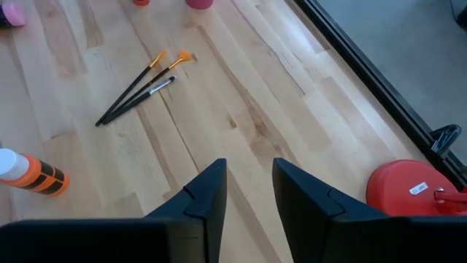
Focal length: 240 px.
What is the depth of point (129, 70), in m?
0.399
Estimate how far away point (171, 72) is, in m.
0.408
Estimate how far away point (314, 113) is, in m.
0.414
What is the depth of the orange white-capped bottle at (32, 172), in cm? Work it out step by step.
Physical span: about 3.4 cm
Edge pixels: (27, 189), (37, 158)
Span in pixels = sqrt((37 - 27)^2 + (189 - 158)^2) = 33 px
Depth = focal length * physical span / span in pixels = 240 * 3.4 / 33 = 24.7 cm
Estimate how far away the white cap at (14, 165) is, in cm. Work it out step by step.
Physical span: about 2.8 cm
Edge pixels: (14, 152), (14, 180)
Span in pixels = 180 - 152 = 28 px
Depth = focal length * physical span / span in pixels = 240 * 2.8 / 28 = 24.0 cm
